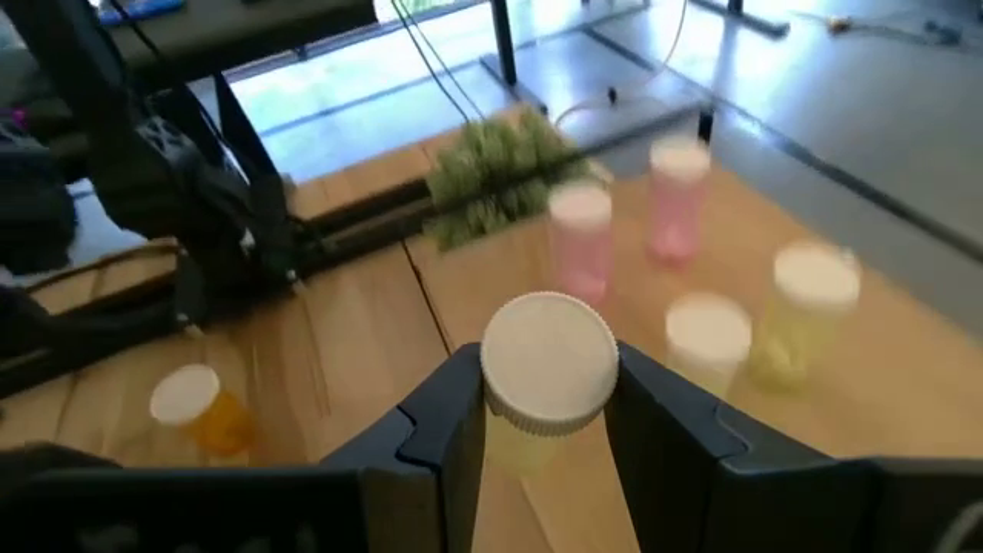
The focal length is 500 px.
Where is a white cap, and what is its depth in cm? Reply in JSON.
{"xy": [547, 343], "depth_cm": 9.3}
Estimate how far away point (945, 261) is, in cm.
142.3
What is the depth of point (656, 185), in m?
0.230
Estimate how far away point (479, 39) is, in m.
2.977
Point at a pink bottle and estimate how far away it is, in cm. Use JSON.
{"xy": [578, 198], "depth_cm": 21.4}
